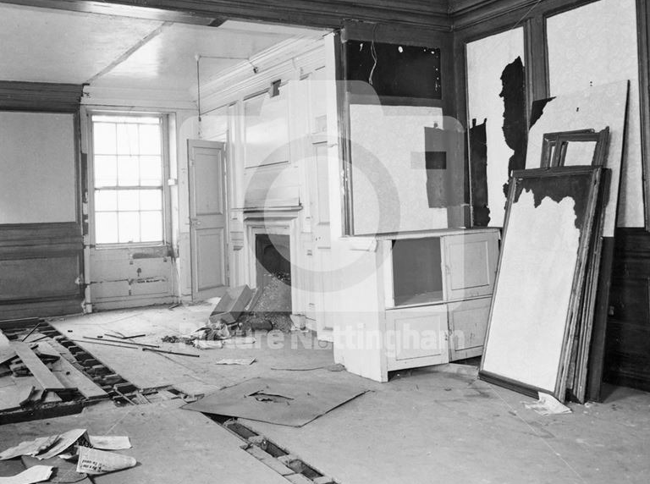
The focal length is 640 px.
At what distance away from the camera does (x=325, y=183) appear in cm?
663

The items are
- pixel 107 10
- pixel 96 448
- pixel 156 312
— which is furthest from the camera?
pixel 156 312

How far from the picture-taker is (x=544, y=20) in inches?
197

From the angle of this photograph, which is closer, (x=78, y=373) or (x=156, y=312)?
(x=78, y=373)

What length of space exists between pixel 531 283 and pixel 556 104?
142 cm

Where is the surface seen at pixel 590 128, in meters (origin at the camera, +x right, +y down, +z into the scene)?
(1.91, -0.82, 4.62)

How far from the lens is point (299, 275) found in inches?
283

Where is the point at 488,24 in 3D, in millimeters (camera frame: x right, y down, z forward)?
(1426, -1891, 5536)

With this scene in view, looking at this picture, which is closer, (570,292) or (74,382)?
(570,292)

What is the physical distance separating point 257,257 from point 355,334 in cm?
340

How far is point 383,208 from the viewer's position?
5.66m

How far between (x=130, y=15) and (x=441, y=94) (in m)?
2.82

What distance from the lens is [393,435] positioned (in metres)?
3.80

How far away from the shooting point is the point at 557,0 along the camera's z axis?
488cm

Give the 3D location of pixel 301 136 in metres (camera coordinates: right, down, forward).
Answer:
(-0.25, -1.15, 6.94)

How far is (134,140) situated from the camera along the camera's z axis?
9785mm

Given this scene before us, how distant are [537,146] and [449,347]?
172 centimetres

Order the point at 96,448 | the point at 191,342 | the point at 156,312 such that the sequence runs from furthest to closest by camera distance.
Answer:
the point at 156,312 → the point at 191,342 → the point at 96,448

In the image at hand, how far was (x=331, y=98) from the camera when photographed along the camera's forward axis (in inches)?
219

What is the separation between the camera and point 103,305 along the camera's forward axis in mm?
9413

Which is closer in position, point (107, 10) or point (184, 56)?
point (107, 10)

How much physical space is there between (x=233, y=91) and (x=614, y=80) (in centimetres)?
536

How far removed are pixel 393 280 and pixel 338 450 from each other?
7.04ft
